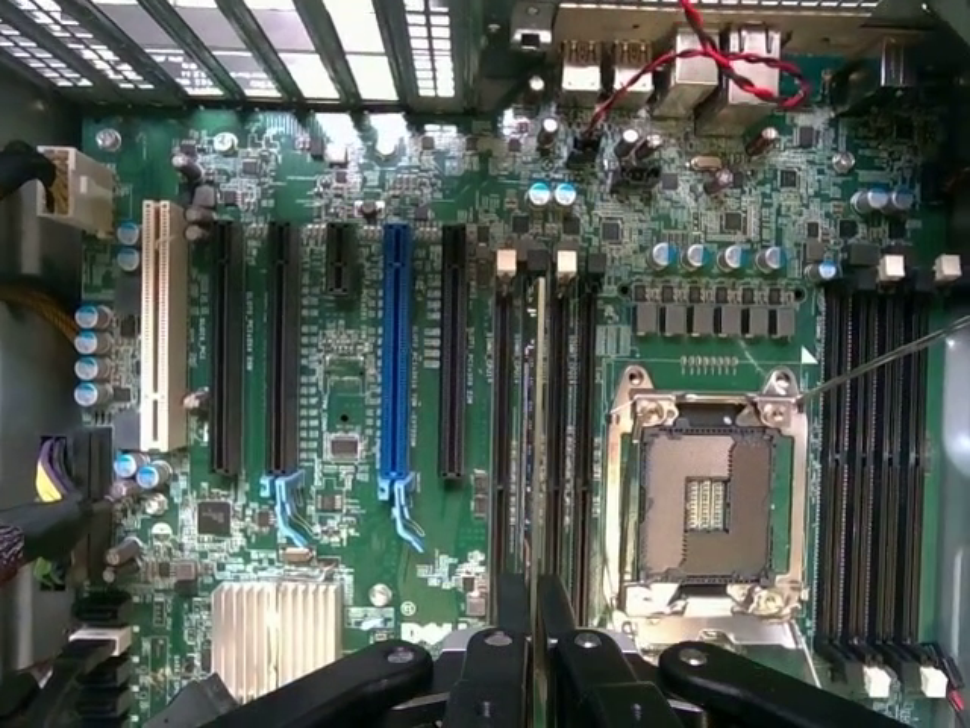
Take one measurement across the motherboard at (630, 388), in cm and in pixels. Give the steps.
True span ≈ 31.7 cm
Edge pixels: (79, 387), (940, 390)
Span in the image = sqrt((940 - 79)^2 + (390 - 387)^2) = 861 px
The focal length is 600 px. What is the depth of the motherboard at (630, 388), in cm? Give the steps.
Distance from the camera = focal length * true span / span in the image = 600 * 31.7 / 861 = 22.1 cm
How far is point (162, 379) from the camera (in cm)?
20.3
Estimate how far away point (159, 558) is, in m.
0.219
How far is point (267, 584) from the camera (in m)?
0.216
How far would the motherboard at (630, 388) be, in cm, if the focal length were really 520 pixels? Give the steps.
Distance from the camera = focal length * true span / span in the image = 520 * 31.7 / 861 = 19.1 cm
